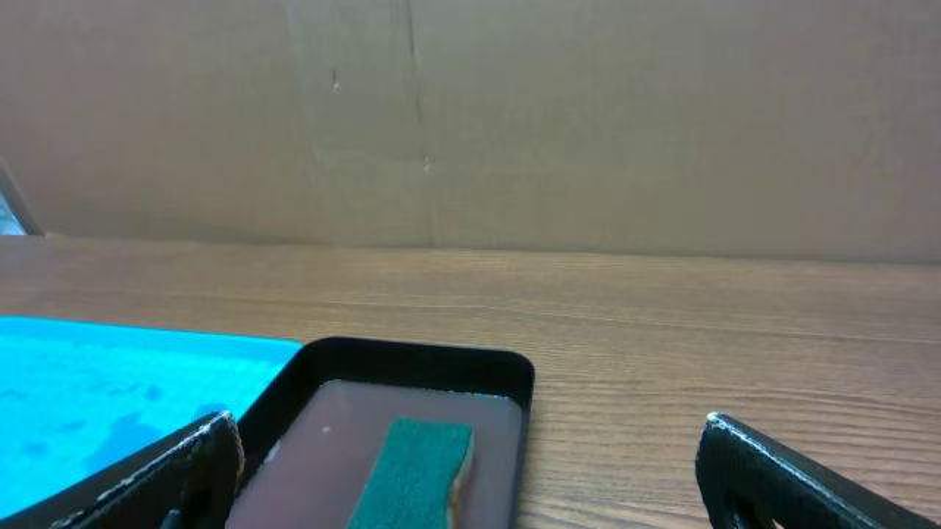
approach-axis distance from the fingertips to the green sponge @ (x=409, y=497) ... 110 millimetres
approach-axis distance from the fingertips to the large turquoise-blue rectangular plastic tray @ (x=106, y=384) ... 252 millimetres
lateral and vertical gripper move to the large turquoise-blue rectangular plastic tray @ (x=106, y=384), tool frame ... Left: 311 millimetres and down: 193 millimetres
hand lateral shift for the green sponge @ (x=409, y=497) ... Left: 32 millimetres
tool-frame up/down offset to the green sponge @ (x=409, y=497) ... Down: 152 millimetres
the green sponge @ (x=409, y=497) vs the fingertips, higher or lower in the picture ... Lower
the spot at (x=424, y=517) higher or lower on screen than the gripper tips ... Lower
